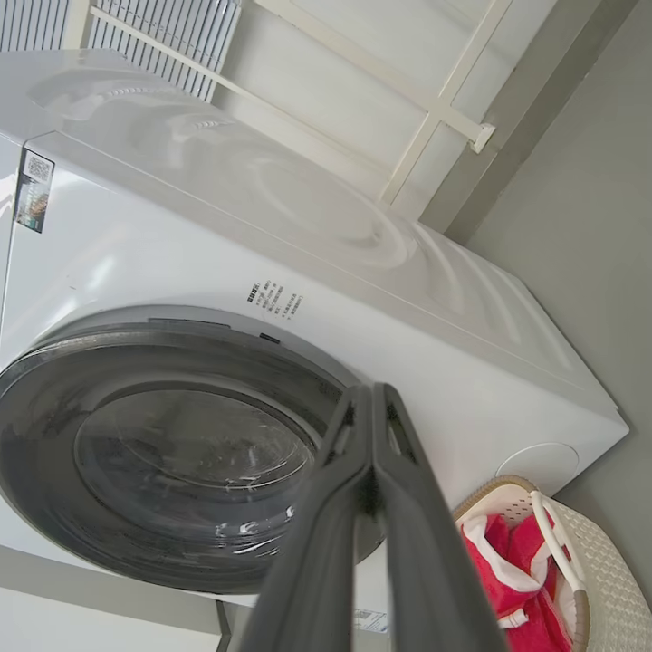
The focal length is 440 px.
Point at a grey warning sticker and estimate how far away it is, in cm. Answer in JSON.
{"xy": [37, 168], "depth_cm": 36.5}
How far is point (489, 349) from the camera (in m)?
0.52
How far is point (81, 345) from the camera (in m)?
0.41
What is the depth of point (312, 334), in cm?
46.3
